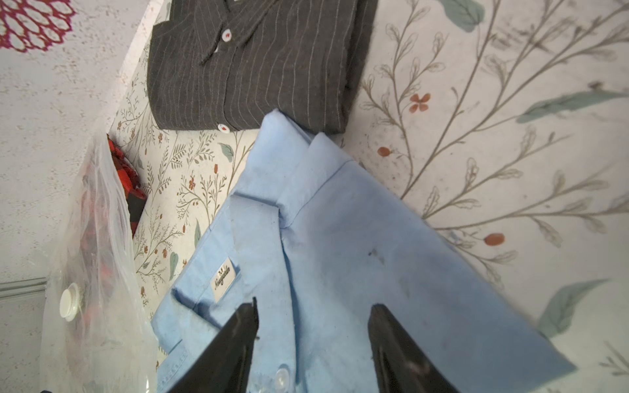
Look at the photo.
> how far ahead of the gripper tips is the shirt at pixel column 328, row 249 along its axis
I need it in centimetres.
4.8
